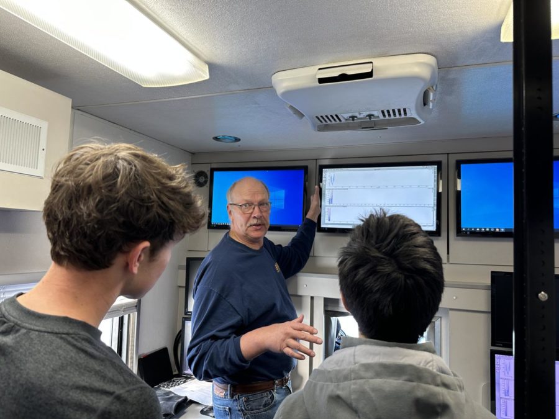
| 3D distance between the keyboard seen at [174, 382] and the man's eyeglasses seen at [251, 206] | 3 feet |
| the keyboard seen at [174, 382] minus the man's eyeglasses seen at [251, 206] depth | 1 foot |
| the navy blue long-sleeve shirt camera range | 5 feet |
| lens-to-point [413, 7] distance | 4 feet |
| point [243, 192] compared to point [323, 12], nearer | Point [323, 12] |
| point [125, 20] depth (from camera) | 4 feet |
